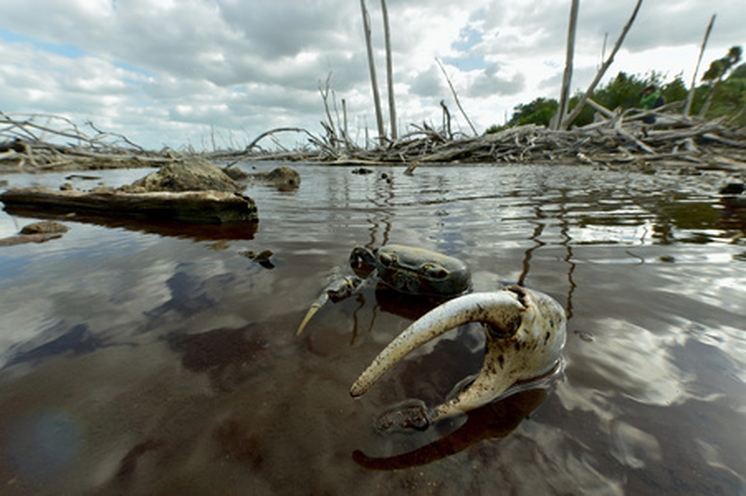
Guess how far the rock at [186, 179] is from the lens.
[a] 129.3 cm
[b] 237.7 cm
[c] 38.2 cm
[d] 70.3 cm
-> d
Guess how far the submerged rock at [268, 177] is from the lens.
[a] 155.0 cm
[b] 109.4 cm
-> b
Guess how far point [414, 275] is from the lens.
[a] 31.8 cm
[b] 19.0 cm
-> a
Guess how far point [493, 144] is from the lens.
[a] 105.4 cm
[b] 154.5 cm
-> b
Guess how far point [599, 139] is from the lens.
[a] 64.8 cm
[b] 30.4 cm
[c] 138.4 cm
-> c
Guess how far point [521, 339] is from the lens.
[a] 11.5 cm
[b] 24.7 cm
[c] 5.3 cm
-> b
